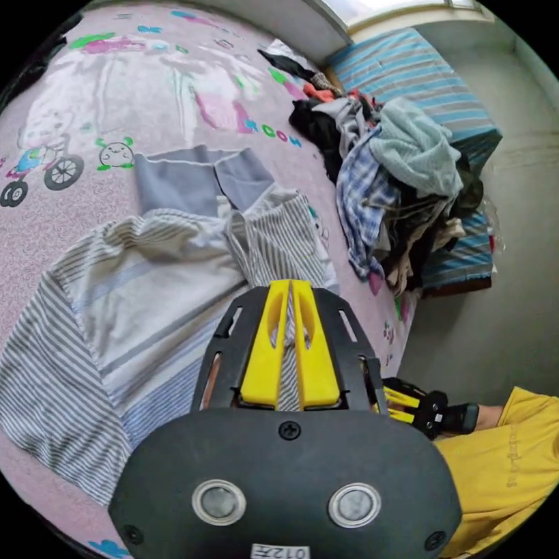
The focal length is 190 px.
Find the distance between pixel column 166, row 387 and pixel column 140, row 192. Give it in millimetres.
257 millimetres.

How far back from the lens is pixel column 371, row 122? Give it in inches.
23.1 inches.

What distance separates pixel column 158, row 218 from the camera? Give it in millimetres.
194 millimetres.

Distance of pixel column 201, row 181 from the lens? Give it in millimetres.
261 millimetres.

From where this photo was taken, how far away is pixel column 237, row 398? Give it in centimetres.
6.3 centimetres.

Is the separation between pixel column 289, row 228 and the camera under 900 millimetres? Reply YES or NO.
YES.

